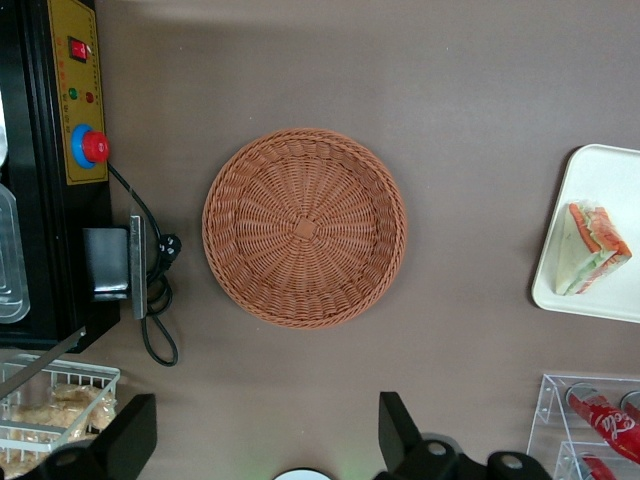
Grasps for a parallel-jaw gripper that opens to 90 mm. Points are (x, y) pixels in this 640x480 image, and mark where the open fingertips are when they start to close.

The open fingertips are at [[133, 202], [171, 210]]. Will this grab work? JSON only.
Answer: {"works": false, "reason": "off_balance"}

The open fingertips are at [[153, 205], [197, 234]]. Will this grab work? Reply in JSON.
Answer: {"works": false, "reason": "slips"}

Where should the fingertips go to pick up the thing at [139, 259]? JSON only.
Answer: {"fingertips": [[123, 250], [169, 277]]}

